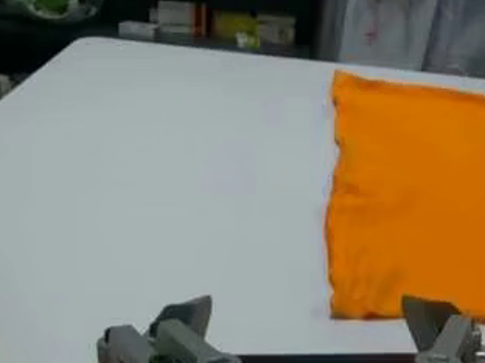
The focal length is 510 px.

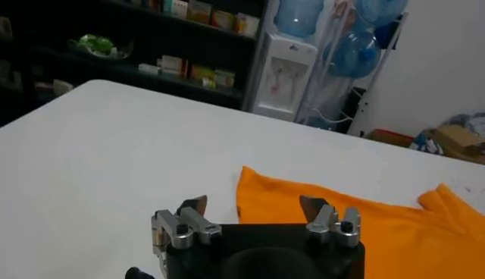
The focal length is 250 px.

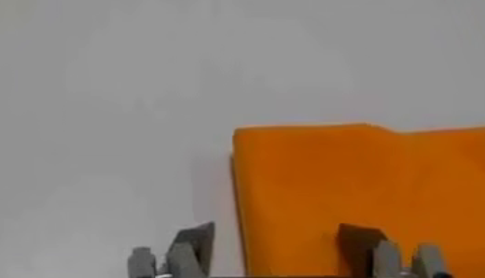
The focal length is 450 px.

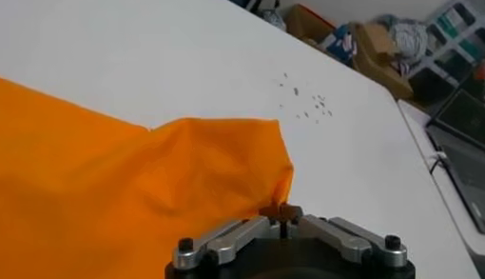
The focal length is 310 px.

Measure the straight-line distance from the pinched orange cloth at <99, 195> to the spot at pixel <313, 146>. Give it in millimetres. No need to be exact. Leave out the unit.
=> 269
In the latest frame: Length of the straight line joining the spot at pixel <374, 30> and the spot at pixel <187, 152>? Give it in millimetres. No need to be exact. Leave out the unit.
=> 2136
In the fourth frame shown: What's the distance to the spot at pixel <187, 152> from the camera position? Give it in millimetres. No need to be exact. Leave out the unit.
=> 277
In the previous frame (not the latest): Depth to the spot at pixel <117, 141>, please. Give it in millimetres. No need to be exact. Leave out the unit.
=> 271
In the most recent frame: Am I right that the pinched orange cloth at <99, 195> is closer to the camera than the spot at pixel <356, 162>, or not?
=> Yes.
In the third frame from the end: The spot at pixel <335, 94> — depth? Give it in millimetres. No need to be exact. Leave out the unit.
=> 2007
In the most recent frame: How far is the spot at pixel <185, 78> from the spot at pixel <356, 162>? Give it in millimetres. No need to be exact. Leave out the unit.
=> 276
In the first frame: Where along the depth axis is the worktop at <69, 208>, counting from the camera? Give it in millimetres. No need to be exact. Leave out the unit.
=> 418
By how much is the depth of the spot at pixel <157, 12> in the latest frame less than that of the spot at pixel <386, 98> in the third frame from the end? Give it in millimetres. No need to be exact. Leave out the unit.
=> 1660
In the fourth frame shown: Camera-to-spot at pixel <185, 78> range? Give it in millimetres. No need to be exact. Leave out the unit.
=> 348
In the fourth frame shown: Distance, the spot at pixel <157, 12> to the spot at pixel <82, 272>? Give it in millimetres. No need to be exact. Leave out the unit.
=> 295
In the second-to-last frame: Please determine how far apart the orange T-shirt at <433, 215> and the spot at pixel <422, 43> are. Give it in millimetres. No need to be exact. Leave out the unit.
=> 214
